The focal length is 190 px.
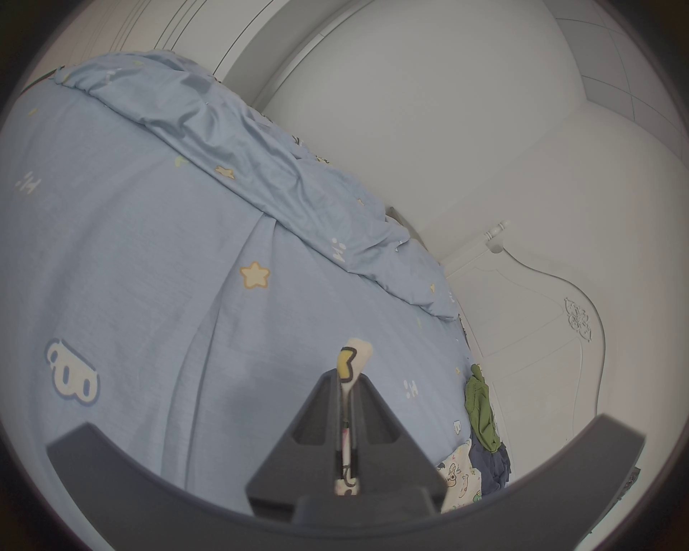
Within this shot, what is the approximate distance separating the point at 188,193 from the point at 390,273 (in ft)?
1.314

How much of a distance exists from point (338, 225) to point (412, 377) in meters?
0.314

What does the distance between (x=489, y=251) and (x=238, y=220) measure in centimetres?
125.5

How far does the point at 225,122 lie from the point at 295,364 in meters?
0.393

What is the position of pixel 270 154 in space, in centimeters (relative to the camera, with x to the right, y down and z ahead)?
(-12.6, -20.6, 27.1)

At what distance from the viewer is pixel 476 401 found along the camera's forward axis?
1.332 ft

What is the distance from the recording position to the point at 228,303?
158 mm

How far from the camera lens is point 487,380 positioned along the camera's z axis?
686mm

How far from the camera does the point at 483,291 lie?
0.896 metres

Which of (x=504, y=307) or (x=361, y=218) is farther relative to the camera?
(x=504, y=307)

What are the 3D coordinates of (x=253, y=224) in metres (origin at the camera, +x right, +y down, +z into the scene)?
(-0.125, -0.071, 0.238)

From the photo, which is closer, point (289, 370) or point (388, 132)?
point (289, 370)

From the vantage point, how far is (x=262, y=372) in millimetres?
146

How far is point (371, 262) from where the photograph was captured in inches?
15.20

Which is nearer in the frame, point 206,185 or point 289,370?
point 289,370

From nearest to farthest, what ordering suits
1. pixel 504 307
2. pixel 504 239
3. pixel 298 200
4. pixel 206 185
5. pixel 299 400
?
pixel 299 400
pixel 206 185
pixel 298 200
pixel 504 307
pixel 504 239

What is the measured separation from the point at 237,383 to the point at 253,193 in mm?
258

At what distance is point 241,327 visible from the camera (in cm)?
15.5

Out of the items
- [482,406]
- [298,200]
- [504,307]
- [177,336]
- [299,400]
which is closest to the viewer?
[177,336]

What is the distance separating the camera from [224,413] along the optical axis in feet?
0.342

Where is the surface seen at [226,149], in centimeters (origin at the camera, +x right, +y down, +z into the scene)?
(-18.8, -20.3, 23.3)

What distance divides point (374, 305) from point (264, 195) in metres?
0.273

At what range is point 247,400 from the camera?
0.401 feet
